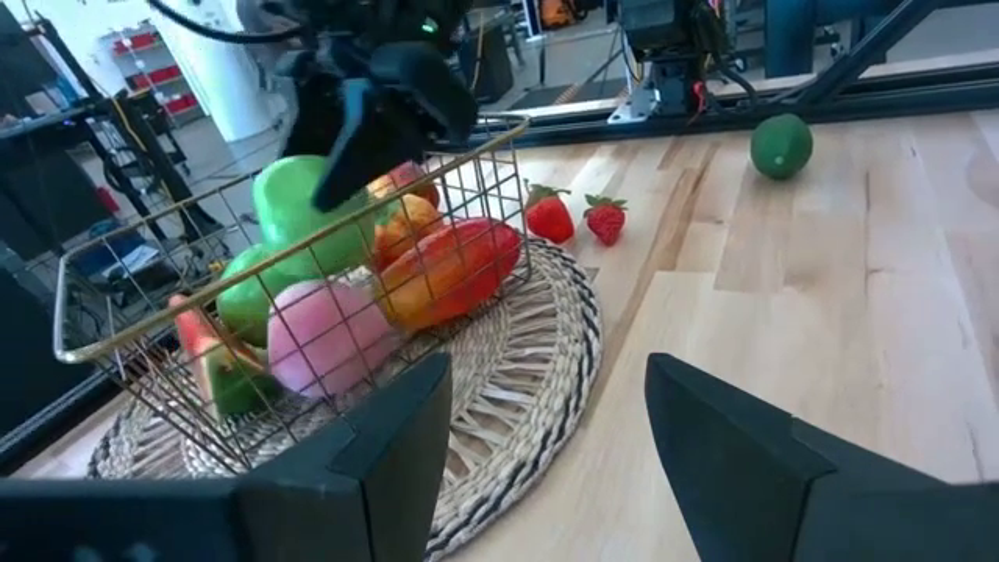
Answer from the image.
[INFO] jaw tip to the woven tray at pixel (x=525, y=350) distance (centimeters): 21.9
